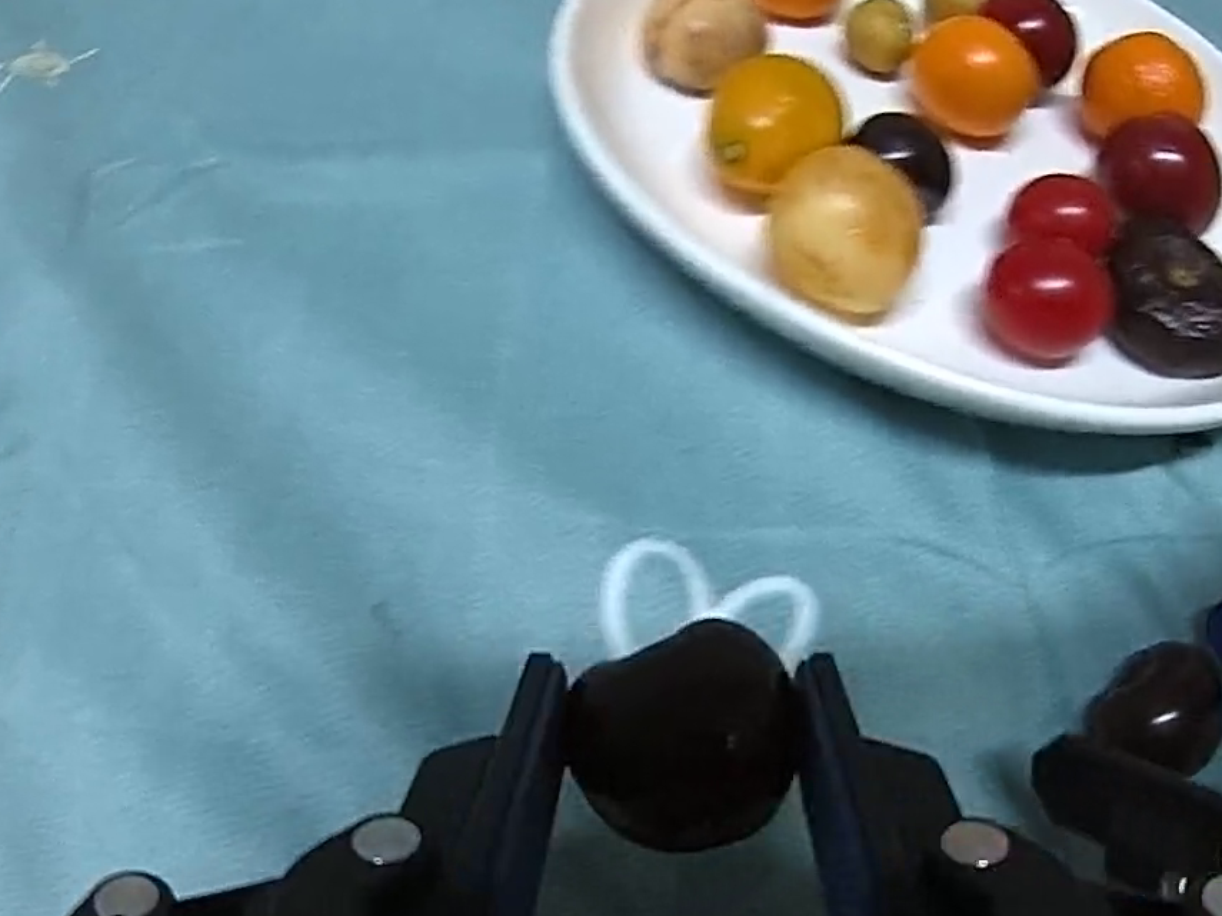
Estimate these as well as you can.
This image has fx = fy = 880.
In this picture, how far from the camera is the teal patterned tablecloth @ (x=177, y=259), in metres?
0.208
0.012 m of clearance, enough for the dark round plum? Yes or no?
No
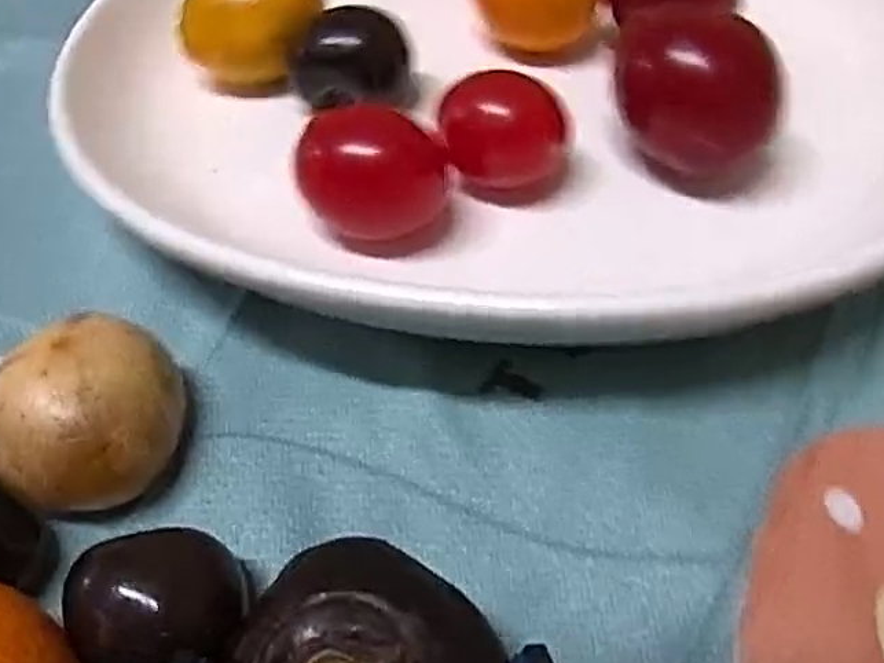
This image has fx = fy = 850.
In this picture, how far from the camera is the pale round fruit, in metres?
0.144
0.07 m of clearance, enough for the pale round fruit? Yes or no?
Yes
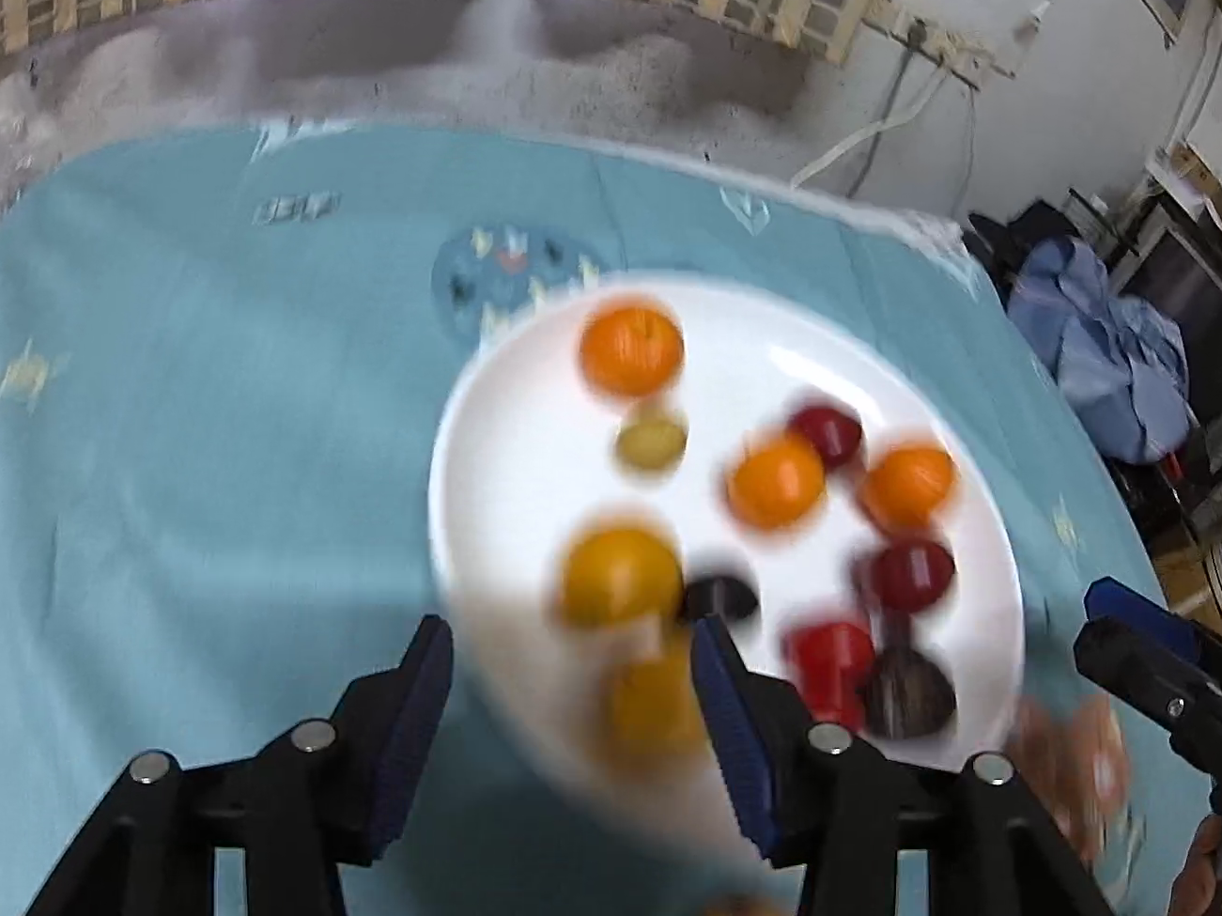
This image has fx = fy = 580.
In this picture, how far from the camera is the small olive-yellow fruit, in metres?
0.219
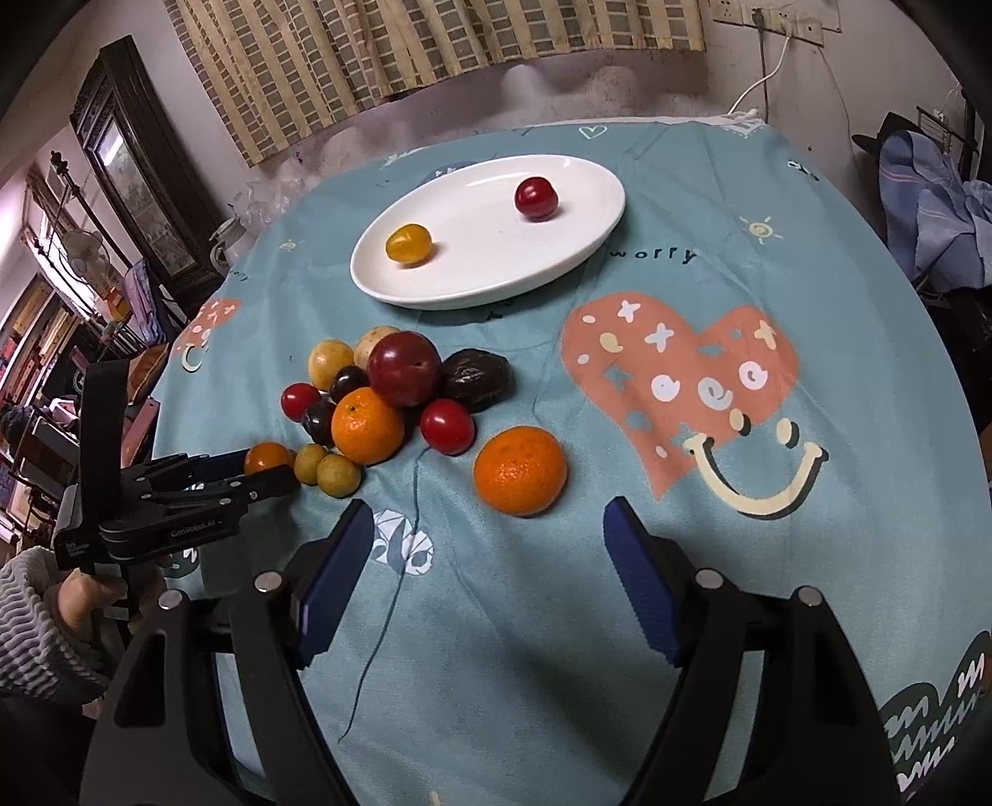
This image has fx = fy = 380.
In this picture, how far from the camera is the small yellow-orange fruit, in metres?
0.317
